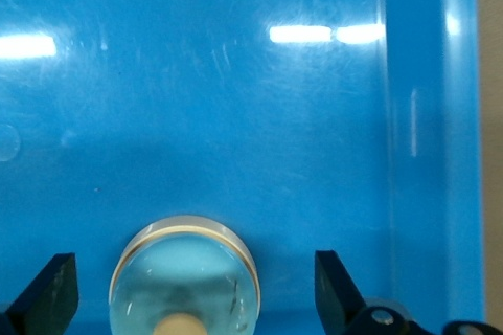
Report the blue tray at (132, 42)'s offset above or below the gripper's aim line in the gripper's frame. The up/down move of the end effector in its own frame that lines it up with the blue tray at (132, 42) is 88 mm up.
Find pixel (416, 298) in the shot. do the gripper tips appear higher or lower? The gripper tips are higher in the shot.
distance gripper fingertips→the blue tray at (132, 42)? The fingertips are 95 mm from the blue tray at (132, 42).
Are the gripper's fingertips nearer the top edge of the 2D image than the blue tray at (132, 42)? No.
